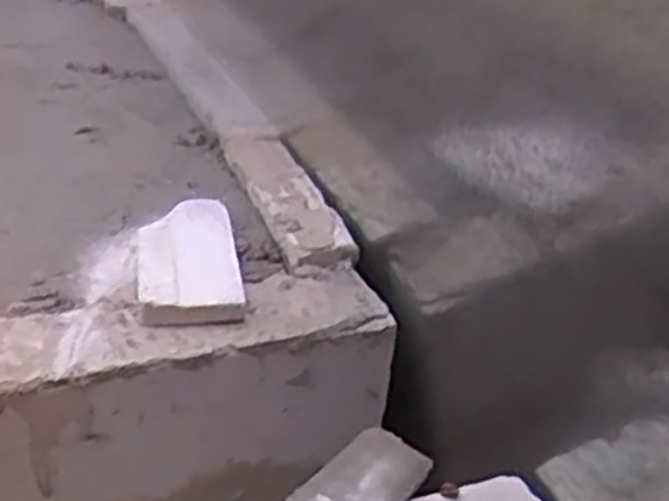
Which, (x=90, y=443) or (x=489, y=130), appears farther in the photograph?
(x=90, y=443)

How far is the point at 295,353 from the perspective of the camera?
0.882 m

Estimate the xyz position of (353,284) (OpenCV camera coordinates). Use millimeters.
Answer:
(20, 35, 963)

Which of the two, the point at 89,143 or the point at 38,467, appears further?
the point at 89,143

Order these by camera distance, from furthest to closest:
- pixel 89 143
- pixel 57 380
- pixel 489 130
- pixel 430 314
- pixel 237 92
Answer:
pixel 237 92
pixel 89 143
pixel 430 314
pixel 57 380
pixel 489 130

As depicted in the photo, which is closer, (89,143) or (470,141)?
(470,141)

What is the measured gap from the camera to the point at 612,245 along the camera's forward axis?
23.77 inches

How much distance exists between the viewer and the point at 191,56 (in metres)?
1.458

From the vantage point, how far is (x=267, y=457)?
3.042 feet

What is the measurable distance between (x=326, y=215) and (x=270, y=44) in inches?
18.47

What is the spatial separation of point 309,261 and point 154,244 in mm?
161

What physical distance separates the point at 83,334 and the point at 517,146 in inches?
16.55

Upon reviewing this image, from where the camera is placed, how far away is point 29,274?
93.0cm

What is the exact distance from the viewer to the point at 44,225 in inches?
40.09

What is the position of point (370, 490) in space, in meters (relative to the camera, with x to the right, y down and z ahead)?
(0.027, 0.181, 0.704)

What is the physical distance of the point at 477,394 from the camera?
883mm

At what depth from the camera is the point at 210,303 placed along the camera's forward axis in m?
0.845

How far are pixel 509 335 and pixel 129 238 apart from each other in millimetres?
417

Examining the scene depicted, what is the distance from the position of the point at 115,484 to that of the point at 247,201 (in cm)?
35.3

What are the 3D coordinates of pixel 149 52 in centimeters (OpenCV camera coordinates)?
(-29.9, -32.1, 149.2)

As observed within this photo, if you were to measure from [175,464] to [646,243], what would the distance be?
509 millimetres

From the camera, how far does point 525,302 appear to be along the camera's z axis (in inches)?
29.95

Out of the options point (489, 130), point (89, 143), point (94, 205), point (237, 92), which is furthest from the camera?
point (237, 92)
